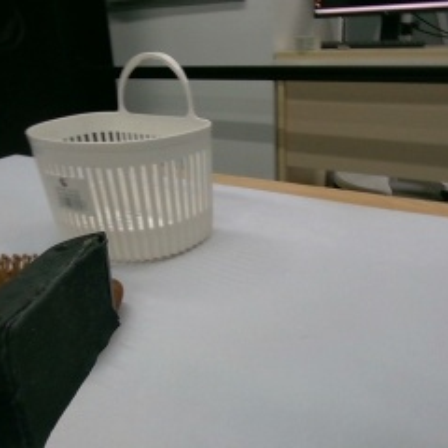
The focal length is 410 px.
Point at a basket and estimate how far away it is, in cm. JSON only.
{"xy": [122, 161], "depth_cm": 28.7}
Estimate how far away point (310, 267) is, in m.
0.31
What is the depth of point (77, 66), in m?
1.48
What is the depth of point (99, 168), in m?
0.29
